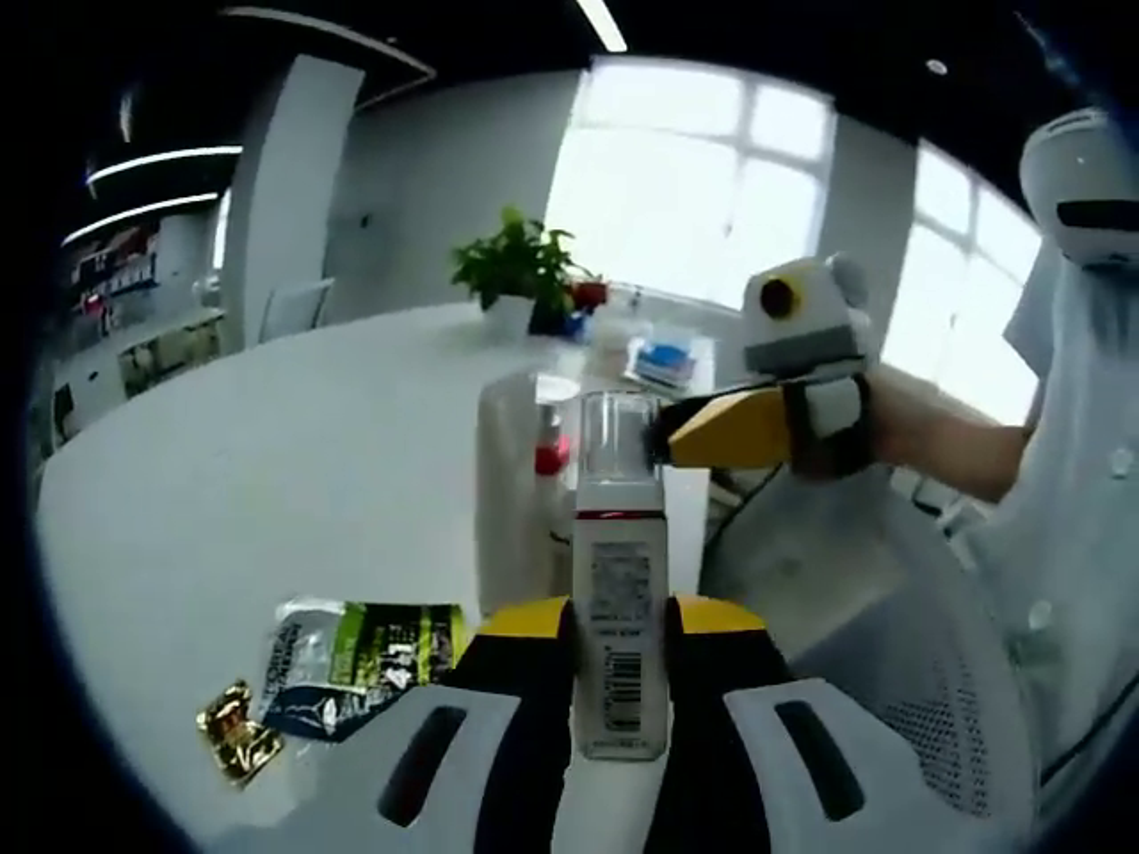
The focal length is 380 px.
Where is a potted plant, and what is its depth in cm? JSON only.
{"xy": [516, 267], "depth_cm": 88.0}
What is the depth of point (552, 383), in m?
0.233
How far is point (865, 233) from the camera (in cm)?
171.2
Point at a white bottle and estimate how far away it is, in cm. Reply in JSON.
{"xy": [620, 623], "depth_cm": 10.0}
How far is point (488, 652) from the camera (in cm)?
7.6
